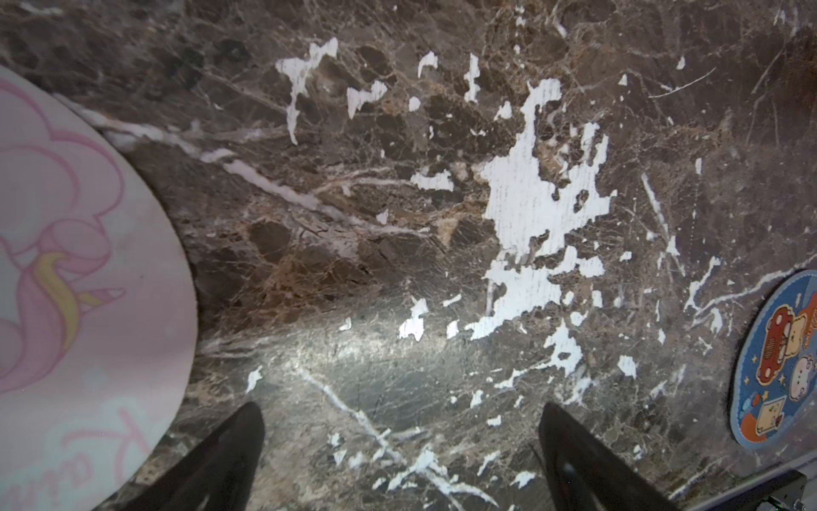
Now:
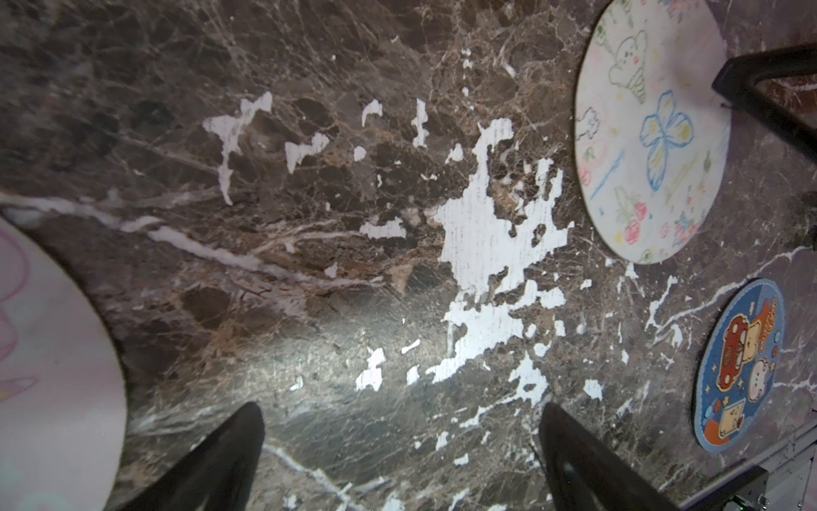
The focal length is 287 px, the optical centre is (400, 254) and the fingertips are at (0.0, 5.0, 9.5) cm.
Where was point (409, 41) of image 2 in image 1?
out of view
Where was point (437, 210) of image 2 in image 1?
[484, 167]
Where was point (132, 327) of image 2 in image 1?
[205, 253]
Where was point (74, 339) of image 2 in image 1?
[157, 257]
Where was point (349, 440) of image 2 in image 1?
[390, 386]
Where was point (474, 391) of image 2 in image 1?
[510, 352]
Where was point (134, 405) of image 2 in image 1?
[203, 327]
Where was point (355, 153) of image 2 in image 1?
[410, 103]
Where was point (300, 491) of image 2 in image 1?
[343, 430]
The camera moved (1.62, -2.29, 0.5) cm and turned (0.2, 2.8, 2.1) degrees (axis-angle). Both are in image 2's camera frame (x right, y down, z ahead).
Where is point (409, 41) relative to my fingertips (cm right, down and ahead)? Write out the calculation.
Same point in image 1: out of view, so can't triangulate
Estimated depth: about 13.1 cm
Right of the camera: about 0.4 cm
Down from the camera: about -9.1 cm
Offset = (right, down, depth) - fingertips = (0.4, -9.1, 13.1) - (0.0, 5.0, 9.5) = (0.4, -14.1, 3.6) cm
Is that point where the fingertips would close? no
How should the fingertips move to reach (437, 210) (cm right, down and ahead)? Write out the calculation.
Same point in image 1: (484, 167)
Lens distortion: small
Without the rotation = (484, 167) rotated by (-0.2, -2.8, -2.1) degrees = (466, 166)
Disparity in y = 166 - 210 = -44 px
Pixels from centre = 166 - 254 = -88 px
Depth = (focal length * move down - pixels from centre * move ahead) / disparity = (287 * (-2.29) - (-88) * 0.5) / (-44) = (-657.23 - (-44)) / (-44) = -613.23 / (-44) = 13.9 cm
Right of the camera = (x - centre x) * depth / focal length = (437 - 400) * 13.9 / 287 = 1.8 cm
Down from the camera = (y - centre y) * depth / focal length = (210 - 254) * 13.9 / 287 = -2.1 cm
Offset = (right, down, depth) - fingertips = (1.8, -2.1, 13.9) - (0.0, 5.0, 9.5) = (1.8, -7.1, 4.4) cm
Is that point where the fingertips would close? no
